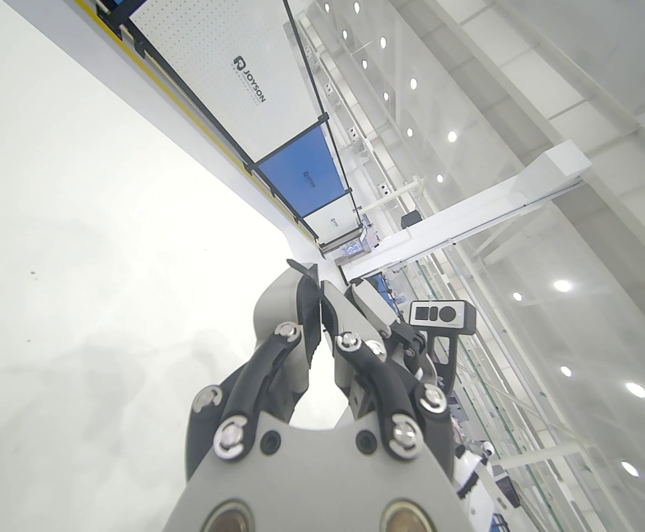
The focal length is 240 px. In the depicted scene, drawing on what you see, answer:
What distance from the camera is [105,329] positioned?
19.1 cm

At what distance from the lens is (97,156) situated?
0.250m

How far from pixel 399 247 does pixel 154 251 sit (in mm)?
3859

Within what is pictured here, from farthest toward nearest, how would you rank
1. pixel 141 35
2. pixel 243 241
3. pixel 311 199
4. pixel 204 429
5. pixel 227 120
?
pixel 311 199, pixel 227 120, pixel 141 35, pixel 243 241, pixel 204 429

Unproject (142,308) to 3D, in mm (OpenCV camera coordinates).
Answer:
(-180, 28, 229)

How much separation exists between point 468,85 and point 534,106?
129.3cm

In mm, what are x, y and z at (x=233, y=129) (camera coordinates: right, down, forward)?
(-778, -1365, 2031)

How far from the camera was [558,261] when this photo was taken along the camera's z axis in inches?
135.45

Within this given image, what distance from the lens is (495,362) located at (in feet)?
16.772

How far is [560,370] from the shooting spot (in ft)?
12.977

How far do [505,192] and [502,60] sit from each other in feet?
6.150

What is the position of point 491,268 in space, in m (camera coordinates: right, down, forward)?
(3.647, -0.272, 4.773)

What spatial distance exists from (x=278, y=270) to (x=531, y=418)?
21.827 ft

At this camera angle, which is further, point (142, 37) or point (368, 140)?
point (368, 140)

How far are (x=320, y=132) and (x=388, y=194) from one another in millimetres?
3426

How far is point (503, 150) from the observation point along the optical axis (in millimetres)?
3500

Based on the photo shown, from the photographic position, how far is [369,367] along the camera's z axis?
8.2 centimetres

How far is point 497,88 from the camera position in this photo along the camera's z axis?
10.847 feet

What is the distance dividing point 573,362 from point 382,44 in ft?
23.487

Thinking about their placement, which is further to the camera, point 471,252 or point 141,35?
point 471,252

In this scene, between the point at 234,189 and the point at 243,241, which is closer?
the point at 243,241

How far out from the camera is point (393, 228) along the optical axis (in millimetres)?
5322

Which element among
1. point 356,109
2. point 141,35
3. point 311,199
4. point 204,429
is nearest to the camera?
point 204,429
